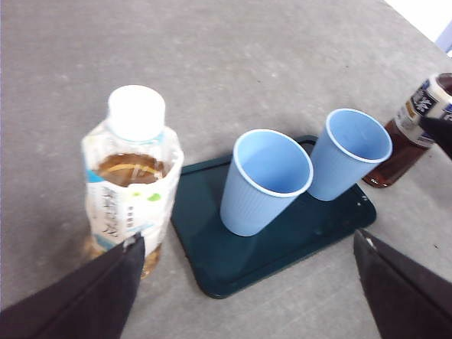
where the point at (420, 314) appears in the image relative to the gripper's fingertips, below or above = below
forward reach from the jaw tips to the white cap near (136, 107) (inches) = 3.9
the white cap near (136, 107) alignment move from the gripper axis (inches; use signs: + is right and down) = -2.7, -1.1
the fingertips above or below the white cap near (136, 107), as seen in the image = below
